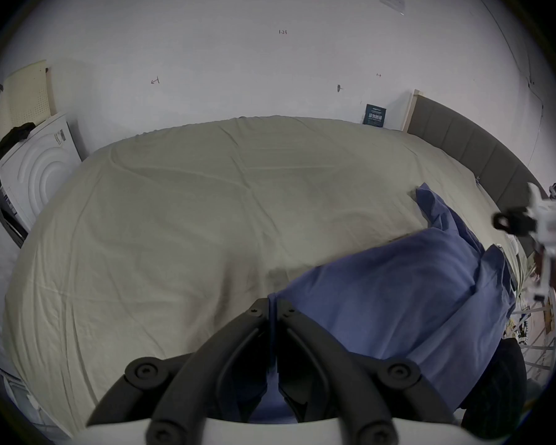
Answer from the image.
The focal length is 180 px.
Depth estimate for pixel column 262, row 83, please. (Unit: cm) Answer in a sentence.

Looking through the camera, pixel column 262, row 83 is about 71.5 centimeters away.

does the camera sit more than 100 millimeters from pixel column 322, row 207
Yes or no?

yes

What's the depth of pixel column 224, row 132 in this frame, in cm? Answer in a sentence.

Seen from the camera, pixel column 224, row 132 lies at a depth of 56.9 centimeters.

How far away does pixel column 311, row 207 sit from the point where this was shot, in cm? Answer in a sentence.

Pixel column 311, row 207 is at a depth of 29.6 centimeters.

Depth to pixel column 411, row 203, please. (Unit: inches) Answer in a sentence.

Pixel column 411, row 203 has a depth from the camera of 13.2 inches.

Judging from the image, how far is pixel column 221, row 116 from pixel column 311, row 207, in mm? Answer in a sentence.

Going straight from pixel column 221, row 116 to pixel column 311, row 207 covers 808 millimeters.

